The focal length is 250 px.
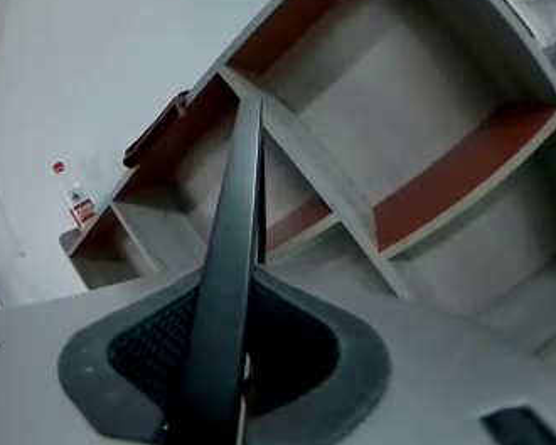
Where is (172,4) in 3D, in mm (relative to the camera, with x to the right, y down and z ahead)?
(-184, -394, 323)

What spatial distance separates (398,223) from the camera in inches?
11.81

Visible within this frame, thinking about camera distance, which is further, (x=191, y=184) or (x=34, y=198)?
(x=34, y=198)

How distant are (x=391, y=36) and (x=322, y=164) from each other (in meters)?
0.21

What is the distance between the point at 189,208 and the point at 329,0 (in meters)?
0.45

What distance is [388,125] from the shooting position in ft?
1.11

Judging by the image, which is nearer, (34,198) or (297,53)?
(297,53)

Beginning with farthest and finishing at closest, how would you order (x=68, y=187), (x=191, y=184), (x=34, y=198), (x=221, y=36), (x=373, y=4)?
(x=34, y=198), (x=68, y=187), (x=191, y=184), (x=221, y=36), (x=373, y=4)

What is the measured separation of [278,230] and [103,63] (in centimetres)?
53.7

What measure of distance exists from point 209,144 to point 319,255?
27.5cm

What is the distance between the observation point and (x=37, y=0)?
376 mm

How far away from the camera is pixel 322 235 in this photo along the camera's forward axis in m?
0.44

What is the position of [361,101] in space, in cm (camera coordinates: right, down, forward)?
(12.5, -16.4, 33.4)

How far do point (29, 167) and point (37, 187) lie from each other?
90mm

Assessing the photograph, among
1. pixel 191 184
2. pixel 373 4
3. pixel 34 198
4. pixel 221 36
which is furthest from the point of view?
pixel 34 198

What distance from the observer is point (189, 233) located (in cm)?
50.5

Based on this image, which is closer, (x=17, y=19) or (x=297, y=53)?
(x=297, y=53)

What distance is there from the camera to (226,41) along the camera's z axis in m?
0.34

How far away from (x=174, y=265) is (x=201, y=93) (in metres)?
0.31

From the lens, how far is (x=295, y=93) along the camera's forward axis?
0.35 meters

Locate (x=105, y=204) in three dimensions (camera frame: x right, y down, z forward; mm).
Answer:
(-307, -16, 396)

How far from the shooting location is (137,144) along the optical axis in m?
0.30

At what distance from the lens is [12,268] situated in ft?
3.89
